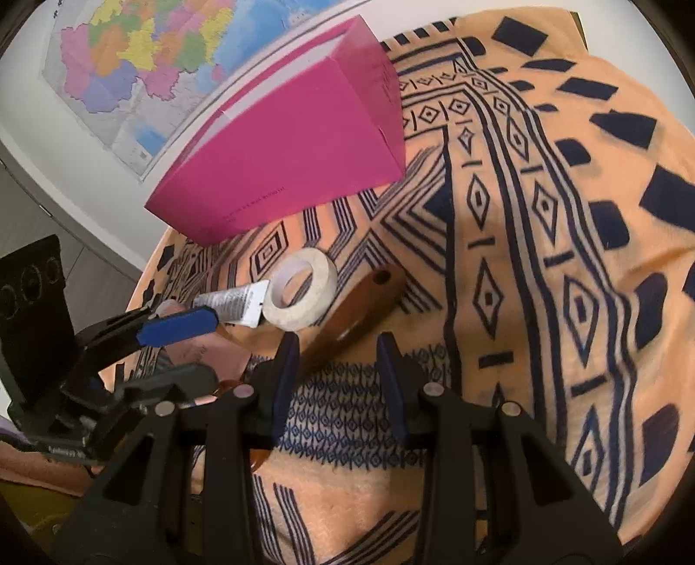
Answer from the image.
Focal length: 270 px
farther from camera: the spot at pixel (432, 319) than the spot at pixel (252, 384)?
A. Yes
B. No
A. Yes
in the picture how much farther away the spot at pixel (227, 168) is than the spot at pixel (408, 463)
A. 11.1 cm
B. 23.9 cm
A. 11.1 cm
Is the spot at pixel (373, 309) less than 20 cm out from the lens?
A. Yes
B. No
A. Yes
